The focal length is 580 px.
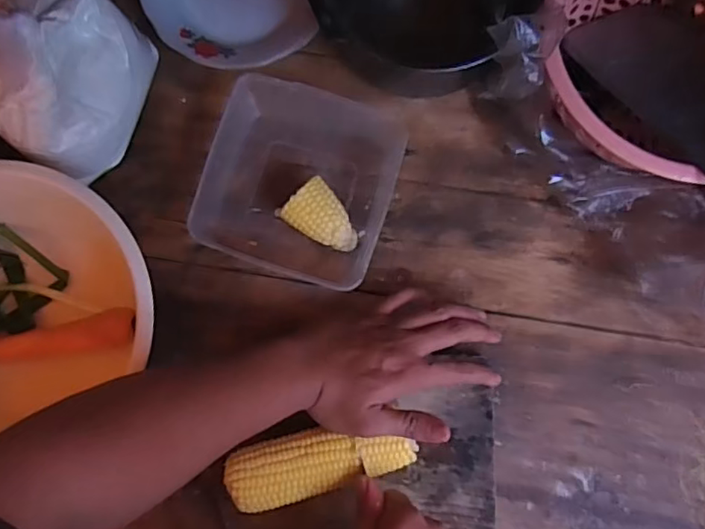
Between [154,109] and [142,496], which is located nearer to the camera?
[142,496]

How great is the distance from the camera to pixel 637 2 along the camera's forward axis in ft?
1.88

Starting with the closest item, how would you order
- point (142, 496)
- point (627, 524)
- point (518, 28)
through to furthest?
point (142, 496) → point (518, 28) → point (627, 524)

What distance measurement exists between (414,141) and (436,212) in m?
0.07

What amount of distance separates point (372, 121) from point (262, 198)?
4.76 inches

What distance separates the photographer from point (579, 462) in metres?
0.53

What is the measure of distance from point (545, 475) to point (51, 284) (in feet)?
1.54

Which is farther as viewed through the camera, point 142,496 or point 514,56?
point 514,56

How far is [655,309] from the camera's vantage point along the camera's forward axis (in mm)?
541

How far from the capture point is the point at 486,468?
19.46 inches

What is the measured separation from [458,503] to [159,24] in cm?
49.4

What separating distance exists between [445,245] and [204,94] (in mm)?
267

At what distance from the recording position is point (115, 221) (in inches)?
17.02

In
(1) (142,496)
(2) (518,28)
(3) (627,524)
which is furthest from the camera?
(3) (627,524)

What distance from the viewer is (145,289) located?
42.6cm

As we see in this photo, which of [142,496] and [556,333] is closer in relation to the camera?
[142,496]

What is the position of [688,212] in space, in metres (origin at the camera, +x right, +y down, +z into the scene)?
(0.292, -0.044, 0.532)

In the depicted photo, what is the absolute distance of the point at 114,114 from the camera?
48.5 cm

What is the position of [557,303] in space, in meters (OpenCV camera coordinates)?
(0.184, 0.036, 0.539)

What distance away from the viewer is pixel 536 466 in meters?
0.51

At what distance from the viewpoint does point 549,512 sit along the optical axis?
503 millimetres

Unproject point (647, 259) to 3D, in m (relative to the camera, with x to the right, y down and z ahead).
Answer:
(0.269, -0.003, 0.554)

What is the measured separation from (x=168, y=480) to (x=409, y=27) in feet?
1.51
